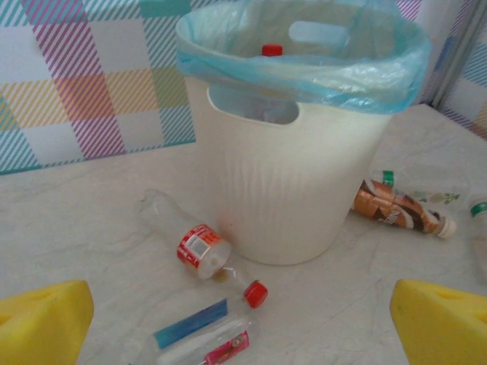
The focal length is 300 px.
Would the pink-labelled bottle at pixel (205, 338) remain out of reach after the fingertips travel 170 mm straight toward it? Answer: yes
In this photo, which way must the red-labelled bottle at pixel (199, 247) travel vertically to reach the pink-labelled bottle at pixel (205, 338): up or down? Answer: down
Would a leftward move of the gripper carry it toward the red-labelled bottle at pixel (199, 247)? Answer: yes
